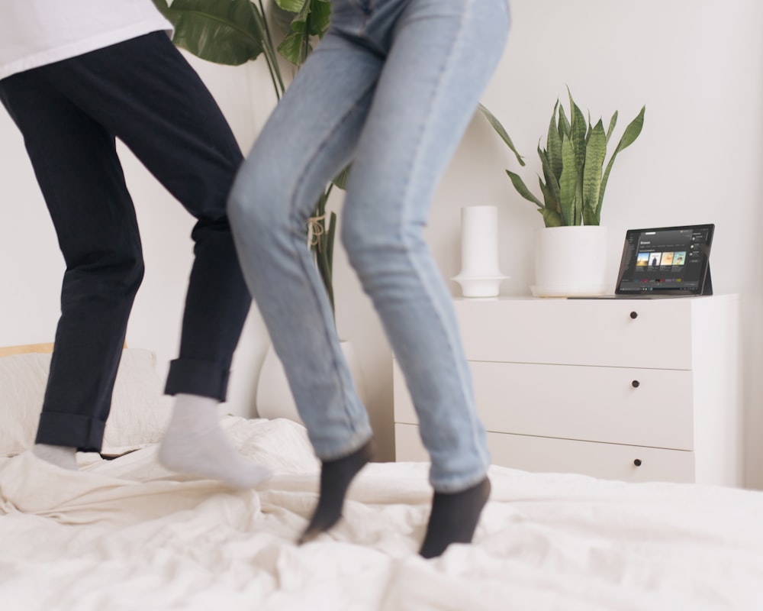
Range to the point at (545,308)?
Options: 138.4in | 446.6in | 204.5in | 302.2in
138.4in

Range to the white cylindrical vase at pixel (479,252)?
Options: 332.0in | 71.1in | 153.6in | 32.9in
153.6in

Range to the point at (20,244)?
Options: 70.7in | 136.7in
136.7in

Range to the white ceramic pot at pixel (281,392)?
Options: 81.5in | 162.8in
162.8in

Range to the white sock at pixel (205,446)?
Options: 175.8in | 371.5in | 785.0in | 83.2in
83.2in

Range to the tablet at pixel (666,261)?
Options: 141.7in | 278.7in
141.7in

